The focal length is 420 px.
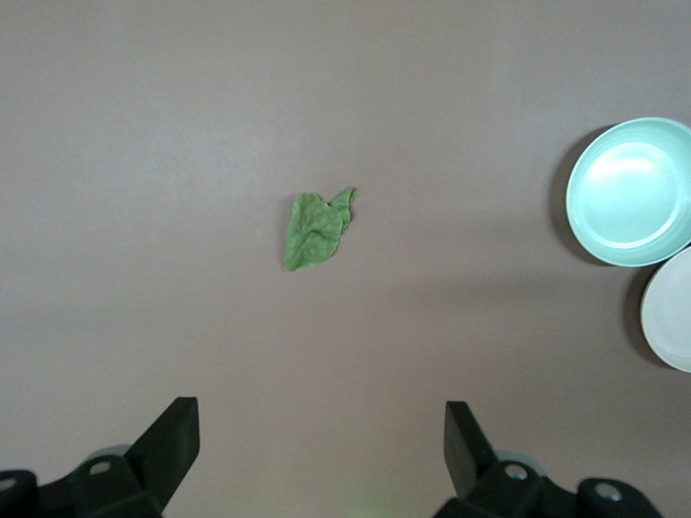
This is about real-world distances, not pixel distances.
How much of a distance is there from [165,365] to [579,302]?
630 millimetres

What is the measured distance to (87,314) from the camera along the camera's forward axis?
0.627 meters

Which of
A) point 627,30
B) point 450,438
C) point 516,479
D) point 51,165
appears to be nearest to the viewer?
point 516,479

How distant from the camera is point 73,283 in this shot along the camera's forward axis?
2.028ft

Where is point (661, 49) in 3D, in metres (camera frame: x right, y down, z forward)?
(0.413, -0.284, 0.551)

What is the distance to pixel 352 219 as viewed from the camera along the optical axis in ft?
1.959

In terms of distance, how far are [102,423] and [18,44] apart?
55.9cm

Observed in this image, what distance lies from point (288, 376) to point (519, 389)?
1.163 feet

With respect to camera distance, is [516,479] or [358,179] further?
[358,179]

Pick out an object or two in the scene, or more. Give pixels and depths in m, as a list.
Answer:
- lettuce (314,229): 0.587 m

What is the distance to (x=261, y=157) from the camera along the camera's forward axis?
1.913 feet

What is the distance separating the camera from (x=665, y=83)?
1.831ft

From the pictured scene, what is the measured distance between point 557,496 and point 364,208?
0.510 m

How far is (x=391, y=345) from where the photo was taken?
629mm

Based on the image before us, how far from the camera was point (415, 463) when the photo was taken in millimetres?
663

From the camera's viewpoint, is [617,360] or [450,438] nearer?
[450,438]

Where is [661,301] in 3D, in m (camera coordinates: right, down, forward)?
(0.456, 0.056, 0.605)

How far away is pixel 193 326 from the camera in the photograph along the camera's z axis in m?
0.628
